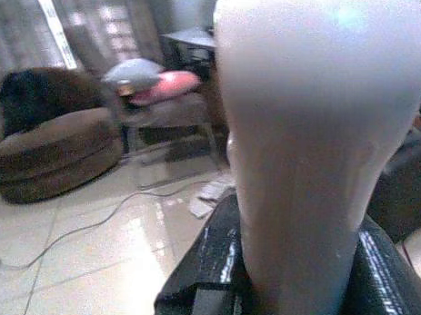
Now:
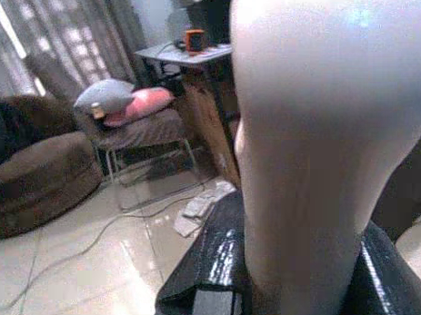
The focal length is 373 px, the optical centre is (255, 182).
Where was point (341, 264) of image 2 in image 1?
on the gripper
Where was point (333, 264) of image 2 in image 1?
on the gripper
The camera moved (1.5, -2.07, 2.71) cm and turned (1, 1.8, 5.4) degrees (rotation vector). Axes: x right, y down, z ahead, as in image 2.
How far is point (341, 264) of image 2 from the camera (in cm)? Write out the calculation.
Match in image 1: it moves with the camera, so can't triangulate
Depth ≈ 6.0 cm
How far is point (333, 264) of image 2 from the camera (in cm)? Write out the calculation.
Match in image 1: it moves with the camera, so can't triangulate
Depth ≈ 5.8 cm
